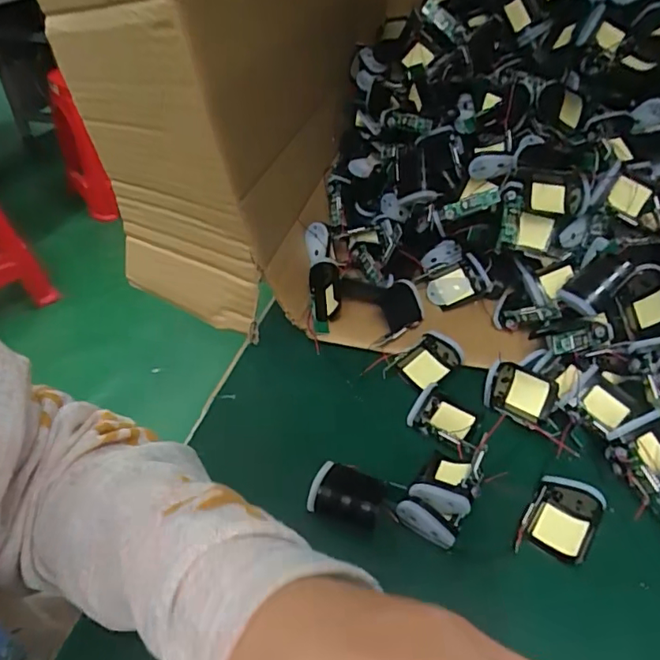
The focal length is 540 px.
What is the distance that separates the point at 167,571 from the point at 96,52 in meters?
0.364

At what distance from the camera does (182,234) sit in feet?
1.483

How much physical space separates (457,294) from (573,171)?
12.6cm

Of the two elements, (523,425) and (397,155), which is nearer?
(523,425)

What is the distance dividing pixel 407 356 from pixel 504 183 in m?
0.163

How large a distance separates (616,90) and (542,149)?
0.121 metres

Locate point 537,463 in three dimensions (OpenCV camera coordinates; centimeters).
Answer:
(13.1, 8.5, 34.1)

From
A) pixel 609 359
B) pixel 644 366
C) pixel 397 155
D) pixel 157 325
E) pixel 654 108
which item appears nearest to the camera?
pixel 644 366

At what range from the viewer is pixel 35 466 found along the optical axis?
0.262m

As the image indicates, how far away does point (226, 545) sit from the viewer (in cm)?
19.2

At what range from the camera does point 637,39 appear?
1.593ft

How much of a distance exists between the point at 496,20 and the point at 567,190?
190mm

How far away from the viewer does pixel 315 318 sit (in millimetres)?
441

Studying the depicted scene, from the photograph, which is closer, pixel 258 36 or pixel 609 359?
pixel 609 359

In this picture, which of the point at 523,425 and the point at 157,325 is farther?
the point at 157,325

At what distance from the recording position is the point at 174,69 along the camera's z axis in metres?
0.327

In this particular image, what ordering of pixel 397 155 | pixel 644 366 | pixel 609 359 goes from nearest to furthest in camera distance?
pixel 644 366 < pixel 609 359 < pixel 397 155

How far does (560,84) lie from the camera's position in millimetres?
456

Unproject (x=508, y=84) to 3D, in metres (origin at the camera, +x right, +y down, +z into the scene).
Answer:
(0.159, -0.220, 0.492)

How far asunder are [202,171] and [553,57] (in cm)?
34.9

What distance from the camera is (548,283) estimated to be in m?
0.428

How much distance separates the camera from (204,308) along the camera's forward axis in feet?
1.491

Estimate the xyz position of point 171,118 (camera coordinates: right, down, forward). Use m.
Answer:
(-0.107, -0.142, 0.364)
